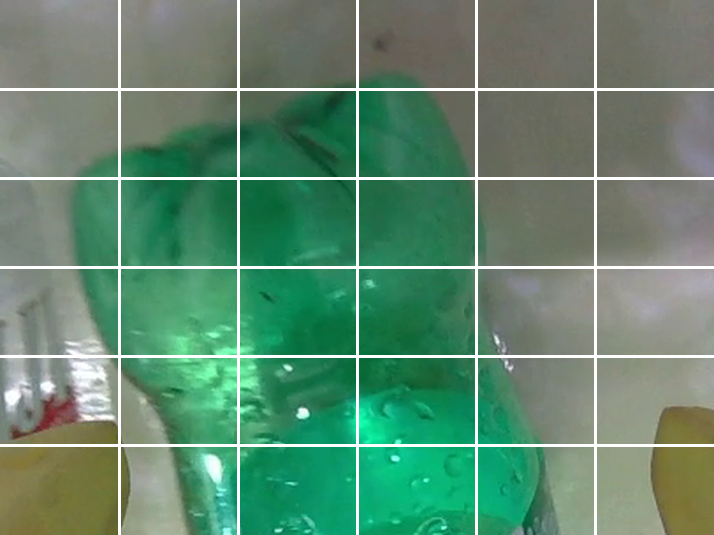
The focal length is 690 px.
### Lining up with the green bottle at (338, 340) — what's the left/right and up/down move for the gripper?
7 mm to the left and 12 mm up.

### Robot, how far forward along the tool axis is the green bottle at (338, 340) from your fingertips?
8 mm.

